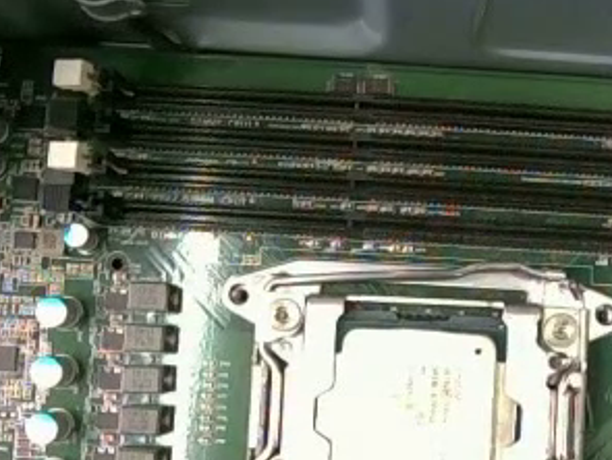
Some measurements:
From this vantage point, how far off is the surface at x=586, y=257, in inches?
Depth: 8.1 in.

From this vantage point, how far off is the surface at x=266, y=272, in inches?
Depth: 8.5 in.

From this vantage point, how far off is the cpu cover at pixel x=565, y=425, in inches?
Depth: 7.6 in.

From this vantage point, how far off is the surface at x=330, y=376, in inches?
Depth: 8.0 in.

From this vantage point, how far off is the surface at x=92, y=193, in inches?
Depth: 8.3 in.

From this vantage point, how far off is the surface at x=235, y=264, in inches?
Depth: 8.5 in.

